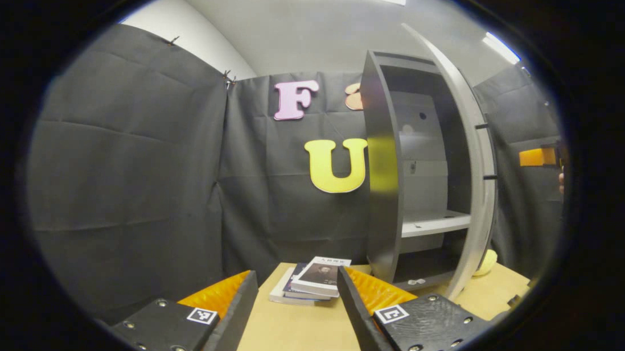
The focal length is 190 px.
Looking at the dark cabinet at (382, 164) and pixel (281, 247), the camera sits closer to the dark cabinet at (382, 164).
